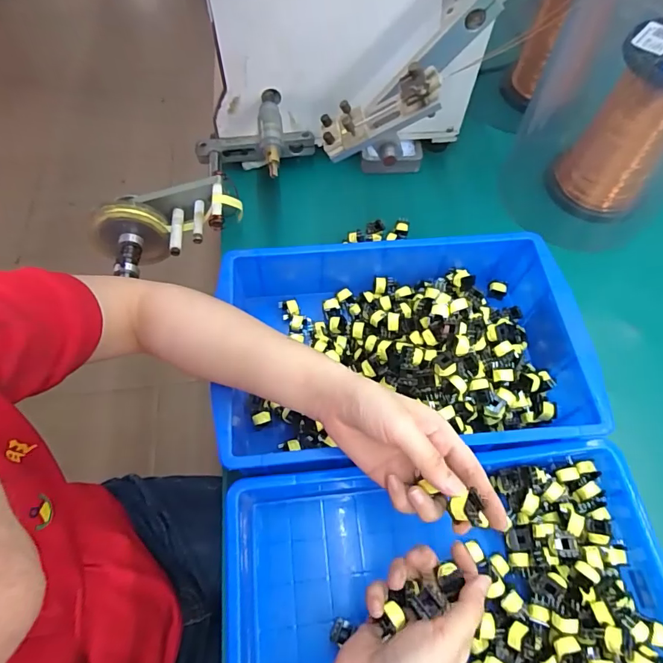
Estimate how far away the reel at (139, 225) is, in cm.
58.3
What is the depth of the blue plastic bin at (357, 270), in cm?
48.0
